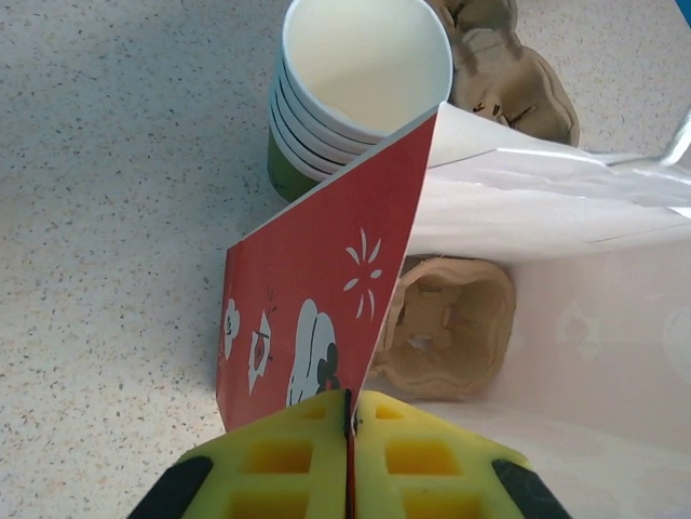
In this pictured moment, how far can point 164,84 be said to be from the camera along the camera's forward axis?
1.127 ft

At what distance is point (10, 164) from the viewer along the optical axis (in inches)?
11.85

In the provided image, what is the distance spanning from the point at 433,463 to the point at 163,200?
1.025 feet

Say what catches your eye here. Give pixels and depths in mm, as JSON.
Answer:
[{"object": "brown cup carrier", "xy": [448, 325], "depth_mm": 321}]

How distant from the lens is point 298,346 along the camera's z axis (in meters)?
0.127

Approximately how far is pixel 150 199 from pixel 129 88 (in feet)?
0.309

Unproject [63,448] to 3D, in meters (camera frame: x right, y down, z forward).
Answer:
(-0.191, 0.128, 0.281)

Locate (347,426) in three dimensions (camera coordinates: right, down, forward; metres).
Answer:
(0.000, 0.029, 0.072)

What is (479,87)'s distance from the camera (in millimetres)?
333

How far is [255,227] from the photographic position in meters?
0.346

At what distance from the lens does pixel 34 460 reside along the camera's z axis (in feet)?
0.905

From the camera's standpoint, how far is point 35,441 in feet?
0.911

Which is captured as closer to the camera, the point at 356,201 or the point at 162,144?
the point at 356,201

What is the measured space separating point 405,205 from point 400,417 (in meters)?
0.039

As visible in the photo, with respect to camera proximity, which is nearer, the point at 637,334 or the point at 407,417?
the point at 407,417

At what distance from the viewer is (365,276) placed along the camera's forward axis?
0.302 feet

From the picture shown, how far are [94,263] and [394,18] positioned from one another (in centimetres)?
26.2

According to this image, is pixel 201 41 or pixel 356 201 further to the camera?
pixel 201 41
